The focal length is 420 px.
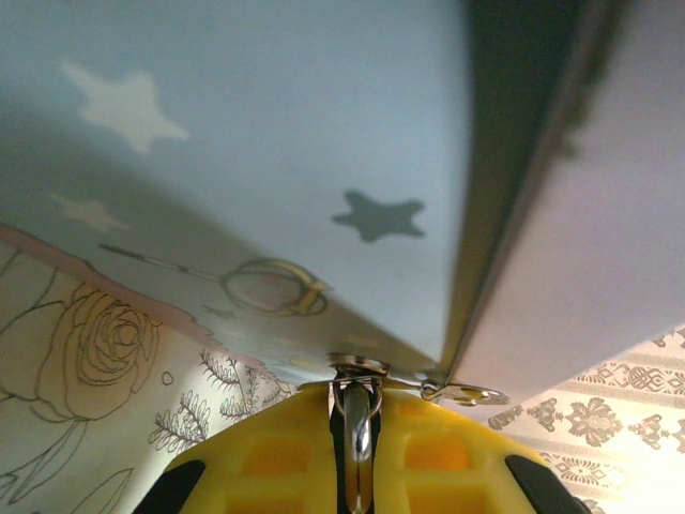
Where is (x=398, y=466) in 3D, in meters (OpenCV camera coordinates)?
(0.008, 0.031, 0.062)

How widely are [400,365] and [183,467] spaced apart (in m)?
0.043

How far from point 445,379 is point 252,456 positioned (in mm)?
43

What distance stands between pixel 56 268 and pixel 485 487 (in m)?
0.070

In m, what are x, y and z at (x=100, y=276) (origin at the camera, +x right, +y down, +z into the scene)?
(-0.039, 0.003, 0.066)

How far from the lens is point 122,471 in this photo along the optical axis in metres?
0.081

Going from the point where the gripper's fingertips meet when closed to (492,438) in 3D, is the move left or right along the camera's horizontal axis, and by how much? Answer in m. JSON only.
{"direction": "right", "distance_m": 0.022}

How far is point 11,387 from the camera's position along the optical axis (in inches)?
2.27

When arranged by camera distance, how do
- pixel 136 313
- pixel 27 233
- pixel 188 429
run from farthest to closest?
pixel 188 429 > pixel 136 313 > pixel 27 233

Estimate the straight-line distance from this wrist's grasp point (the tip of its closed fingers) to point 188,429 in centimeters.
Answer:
4.3

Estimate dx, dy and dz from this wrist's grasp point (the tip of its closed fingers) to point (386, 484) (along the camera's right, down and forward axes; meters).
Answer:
(0.004, -0.003, -0.036)

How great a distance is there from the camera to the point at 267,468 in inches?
2.76

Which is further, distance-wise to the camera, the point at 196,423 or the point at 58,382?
the point at 196,423

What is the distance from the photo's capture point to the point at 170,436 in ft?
0.313

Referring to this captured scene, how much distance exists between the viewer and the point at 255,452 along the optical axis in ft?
0.229

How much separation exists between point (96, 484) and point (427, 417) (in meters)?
0.061

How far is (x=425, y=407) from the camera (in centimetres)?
8.0

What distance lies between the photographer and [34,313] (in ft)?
0.197

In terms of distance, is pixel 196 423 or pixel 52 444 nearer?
pixel 52 444

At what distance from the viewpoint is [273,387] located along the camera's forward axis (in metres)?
0.155

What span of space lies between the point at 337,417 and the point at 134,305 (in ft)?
0.143

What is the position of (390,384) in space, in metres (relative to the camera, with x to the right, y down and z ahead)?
(0.010, 0.028, 0.091)

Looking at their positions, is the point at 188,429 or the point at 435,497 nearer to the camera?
the point at 435,497

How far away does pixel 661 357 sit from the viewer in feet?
2.027

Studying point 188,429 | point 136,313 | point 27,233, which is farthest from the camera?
point 188,429

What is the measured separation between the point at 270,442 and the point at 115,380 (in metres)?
0.032
